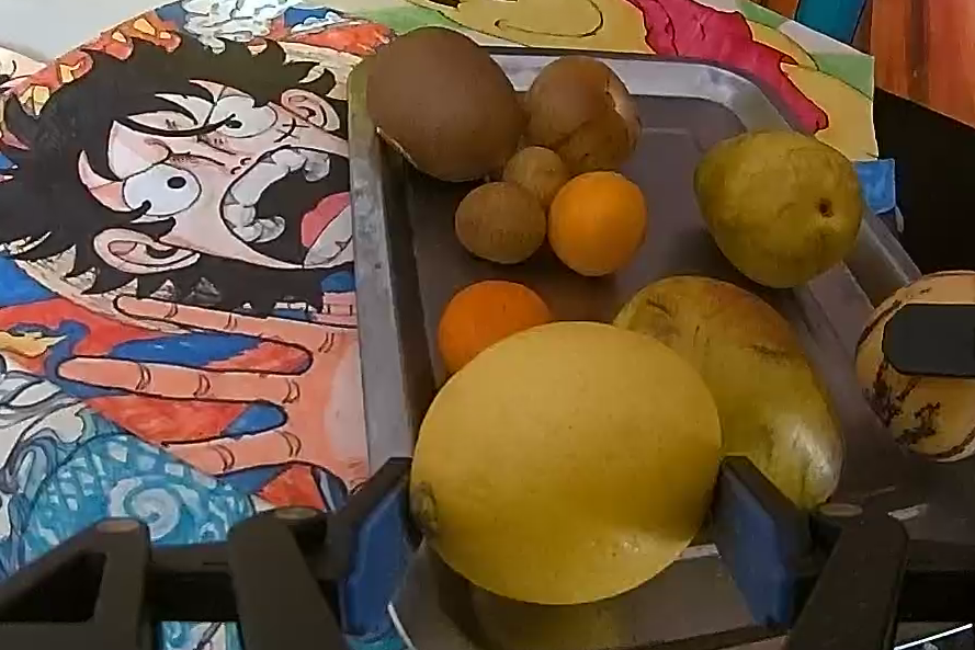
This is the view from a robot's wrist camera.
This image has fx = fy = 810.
Prompt: Rotate this picture by 180°. Which side is the kiwi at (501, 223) on relative to the pear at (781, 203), right or left? Return JSON.
Response: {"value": "right"}

Prompt: Excluding the object nearer the left edge of the view, which one remains, the kiwi or the pear? Return JSON.
Response: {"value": "the pear"}

Prompt: Which is more likely to get stuck when fed through a small hole, the kiwi or the pear? Return JSON.
Response: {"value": "the pear"}

Prompt: Scanned at equal distance, which of the pear or the kiwi would fill fewer pixels of a time-of-flight sensor's image? Return JSON.
Response: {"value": "the kiwi"}

